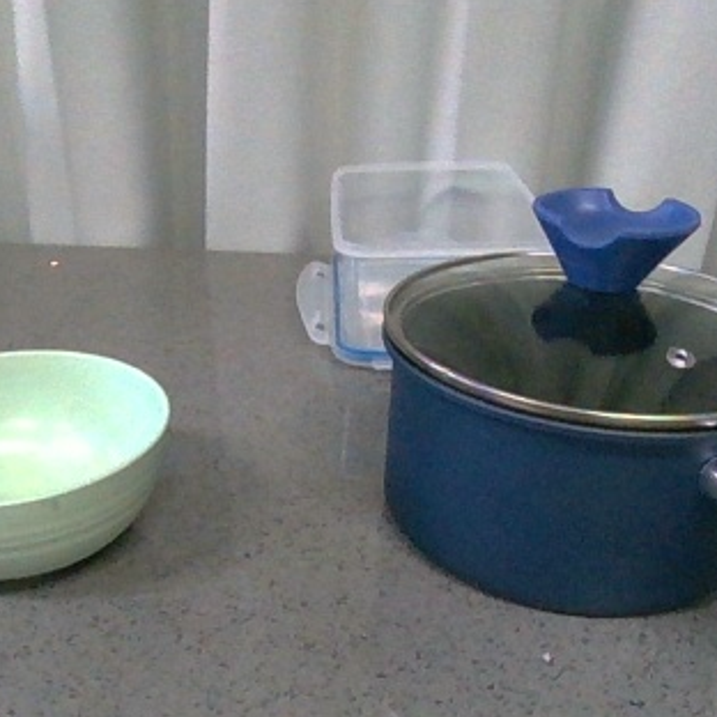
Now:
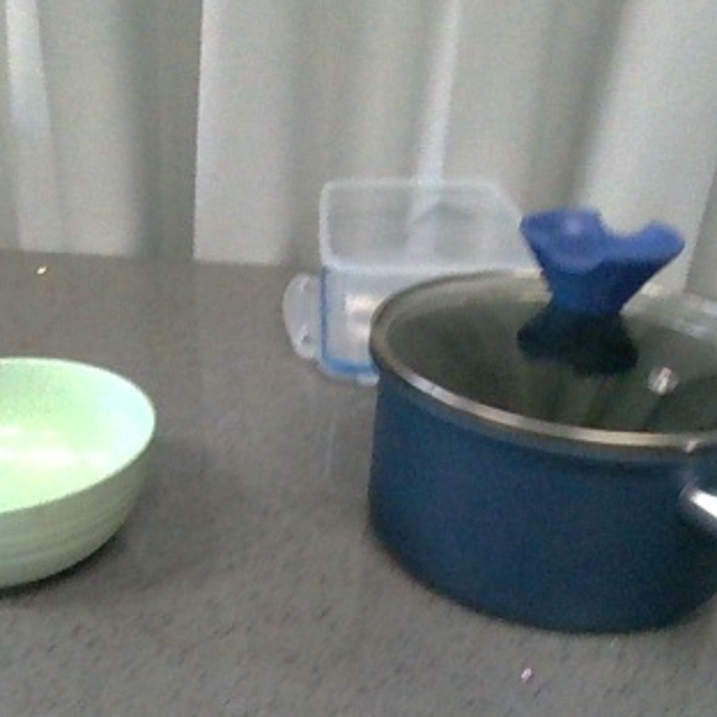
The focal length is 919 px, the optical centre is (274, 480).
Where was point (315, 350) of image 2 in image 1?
[329, 336]
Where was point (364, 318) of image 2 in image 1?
[377, 303]
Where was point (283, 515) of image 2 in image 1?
[300, 503]
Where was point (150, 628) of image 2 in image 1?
[168, 617]
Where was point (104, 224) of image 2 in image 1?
[116, 216]
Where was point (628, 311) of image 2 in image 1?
[645, 288]
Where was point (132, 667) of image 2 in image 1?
[151, 656]
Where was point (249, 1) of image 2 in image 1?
out of view
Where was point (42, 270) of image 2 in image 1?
[54, 263]
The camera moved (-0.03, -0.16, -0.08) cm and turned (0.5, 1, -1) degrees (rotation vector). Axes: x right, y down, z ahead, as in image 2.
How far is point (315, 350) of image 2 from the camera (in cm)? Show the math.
Match in image 1: (329, 336)
Lens distortion: small
Without the rotation = (329, 336) rotated by (-0.5, -1, 1) degrees = (315, 345)
Shift in y = 345 - 350 = -5 px, too small to triangulate
Depth by eye ~ 57.0 cm
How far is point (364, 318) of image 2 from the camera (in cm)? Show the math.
Match in image 1: (377, 303)
Lens distortion: small
Without the rotation = (377, 303) rotated by (-0.5, -1, 1) degrees = (364, 313)
Shift in y = 313 - 318 = -5 px, too small to triangulate
Depth by eye ~ 52.8 cm
